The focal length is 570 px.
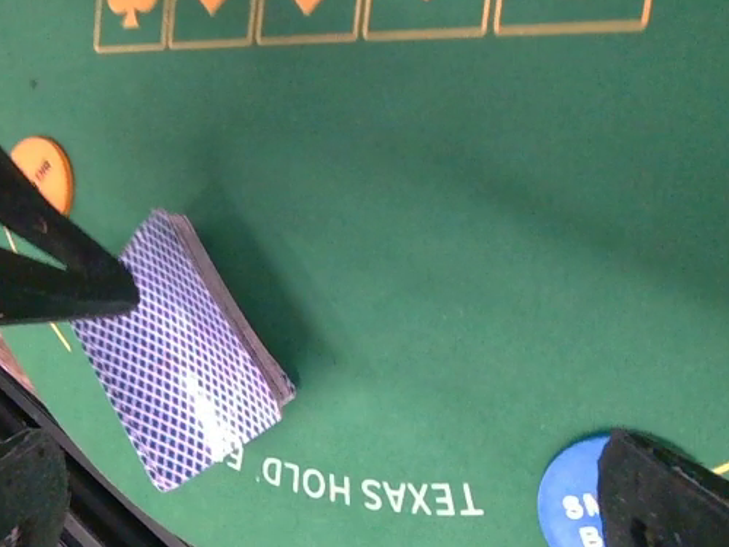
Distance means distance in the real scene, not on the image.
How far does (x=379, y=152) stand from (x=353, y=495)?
0.409 feet

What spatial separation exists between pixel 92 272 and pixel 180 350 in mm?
56

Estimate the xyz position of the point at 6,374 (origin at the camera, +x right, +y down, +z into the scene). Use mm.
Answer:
(-197, 56, 300)

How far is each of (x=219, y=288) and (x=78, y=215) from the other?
0.103 m

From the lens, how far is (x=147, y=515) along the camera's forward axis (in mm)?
272

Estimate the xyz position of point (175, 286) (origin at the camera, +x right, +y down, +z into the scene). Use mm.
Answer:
(-68, 5, 201)

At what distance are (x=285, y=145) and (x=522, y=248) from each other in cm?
9.5

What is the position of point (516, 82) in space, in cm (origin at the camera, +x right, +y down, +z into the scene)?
(4.7, -6.0, 17.9)

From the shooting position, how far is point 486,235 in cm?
18.6

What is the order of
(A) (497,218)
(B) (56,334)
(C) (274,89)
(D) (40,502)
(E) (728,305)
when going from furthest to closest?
(B) (56,334) > (C) (274,89) > (A) (497,218) > (E) (728,305) > (D) (40,502)

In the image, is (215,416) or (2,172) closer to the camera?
(2,172)

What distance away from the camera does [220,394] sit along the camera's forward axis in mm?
197

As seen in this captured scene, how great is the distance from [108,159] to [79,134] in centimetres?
2.4

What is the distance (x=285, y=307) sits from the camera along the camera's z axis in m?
0.218

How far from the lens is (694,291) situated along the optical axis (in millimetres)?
164

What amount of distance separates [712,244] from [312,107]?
134 millimetres

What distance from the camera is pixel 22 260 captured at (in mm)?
123

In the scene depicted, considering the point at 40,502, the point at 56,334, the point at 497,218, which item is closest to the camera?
the point at 40,502

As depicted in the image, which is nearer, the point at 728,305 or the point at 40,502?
the point at 40,502

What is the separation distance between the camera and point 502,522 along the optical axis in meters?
0.189

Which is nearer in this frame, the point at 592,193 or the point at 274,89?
the point at 592,193

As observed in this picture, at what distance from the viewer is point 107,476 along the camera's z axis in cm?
26.3

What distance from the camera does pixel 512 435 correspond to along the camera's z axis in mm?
186
